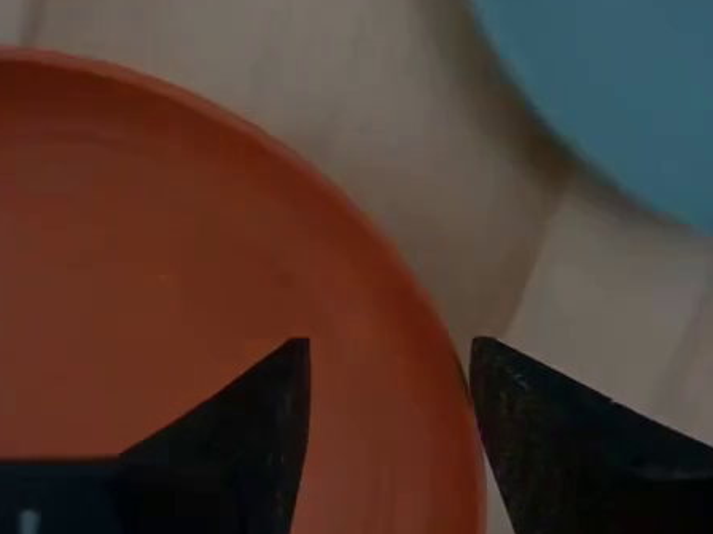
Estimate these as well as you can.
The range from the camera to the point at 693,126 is 5.4 inches.
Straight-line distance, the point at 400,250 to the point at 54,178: 3.4 inches.
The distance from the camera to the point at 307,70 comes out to 5.0 inches.
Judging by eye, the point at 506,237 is 5.4 inches from the camera.
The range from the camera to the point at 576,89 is 5.2 inches.
